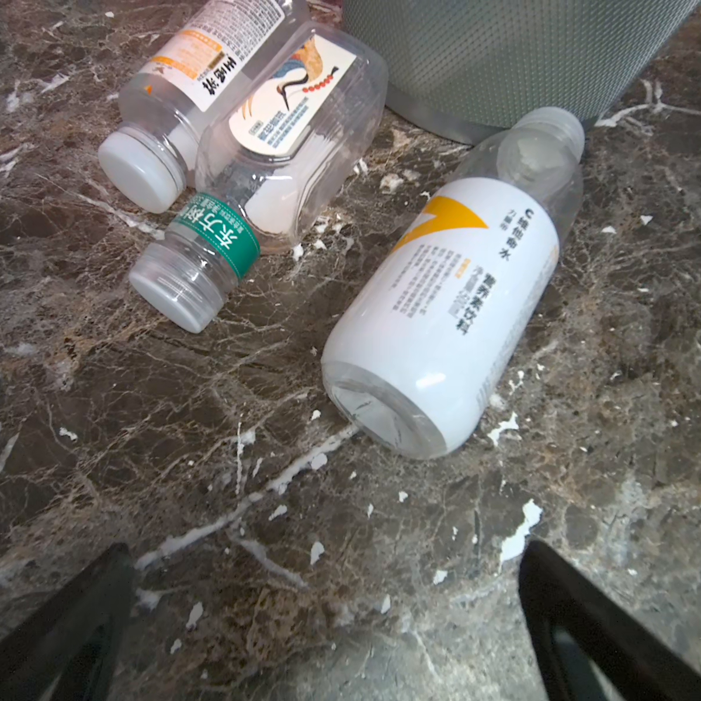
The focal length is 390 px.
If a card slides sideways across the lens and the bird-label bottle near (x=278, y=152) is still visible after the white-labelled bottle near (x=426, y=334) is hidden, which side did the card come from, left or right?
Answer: right
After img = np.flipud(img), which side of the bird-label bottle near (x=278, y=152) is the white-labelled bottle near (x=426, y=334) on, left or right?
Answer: right
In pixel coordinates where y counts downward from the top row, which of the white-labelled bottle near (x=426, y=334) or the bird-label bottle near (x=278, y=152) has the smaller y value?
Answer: the bird-label bottle
